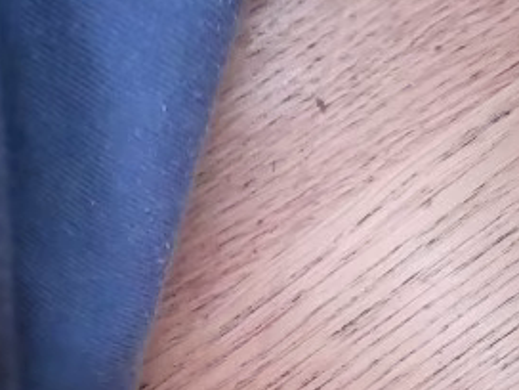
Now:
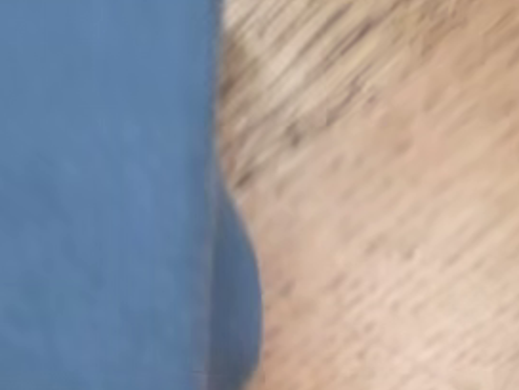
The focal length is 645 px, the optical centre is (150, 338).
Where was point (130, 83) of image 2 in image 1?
out of view
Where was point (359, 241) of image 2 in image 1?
out of view
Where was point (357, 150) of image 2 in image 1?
out of view
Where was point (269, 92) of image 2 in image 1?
out of view
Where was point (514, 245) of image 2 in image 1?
out of view
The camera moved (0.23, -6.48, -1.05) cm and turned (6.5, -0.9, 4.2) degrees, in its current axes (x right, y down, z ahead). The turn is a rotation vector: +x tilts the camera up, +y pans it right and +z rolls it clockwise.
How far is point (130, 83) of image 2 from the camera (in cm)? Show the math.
In image 1: out of view, so can't triangulate
Depth ≈ 12.4 cm
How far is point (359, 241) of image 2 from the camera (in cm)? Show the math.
In image 1: out of view, so can't triangulate
Depth ≈ 13.0 cm
